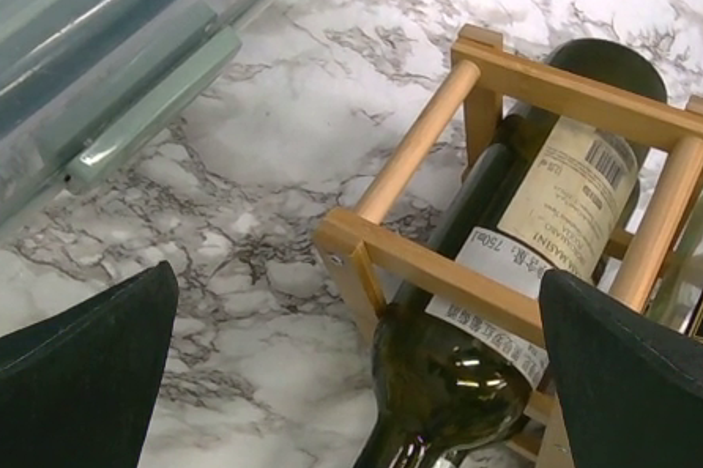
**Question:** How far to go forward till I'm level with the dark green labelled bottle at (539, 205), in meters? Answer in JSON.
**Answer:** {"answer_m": 0.092}

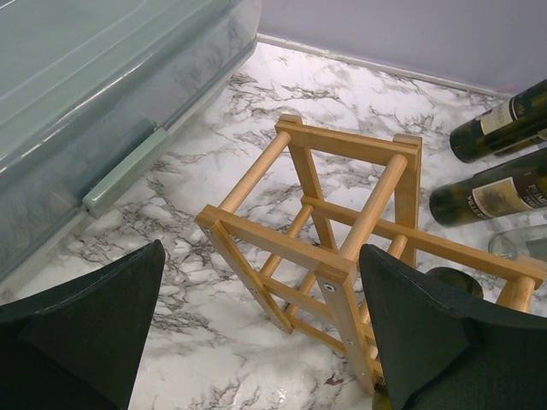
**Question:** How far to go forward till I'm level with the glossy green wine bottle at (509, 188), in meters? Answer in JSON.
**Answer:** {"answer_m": 0.224}

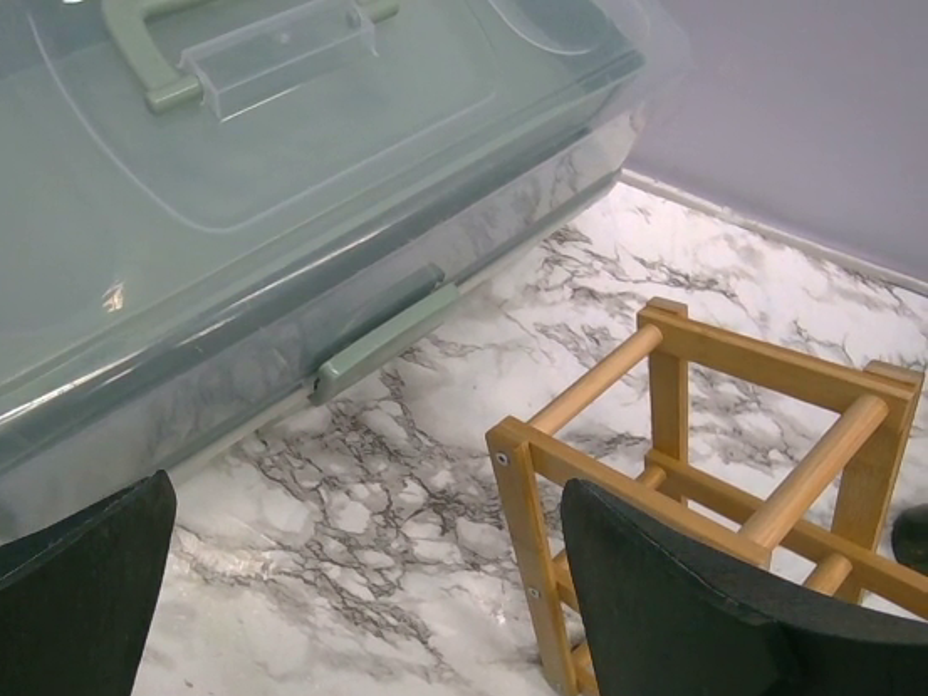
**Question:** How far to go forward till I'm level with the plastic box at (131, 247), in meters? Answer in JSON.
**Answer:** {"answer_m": 0.108}

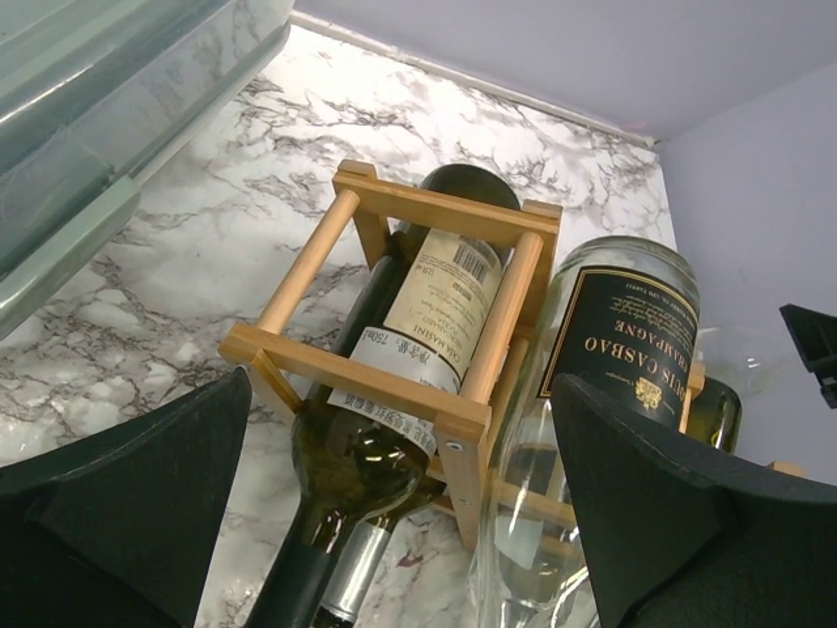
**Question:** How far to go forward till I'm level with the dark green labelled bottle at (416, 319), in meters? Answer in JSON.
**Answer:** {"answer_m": 0.089}

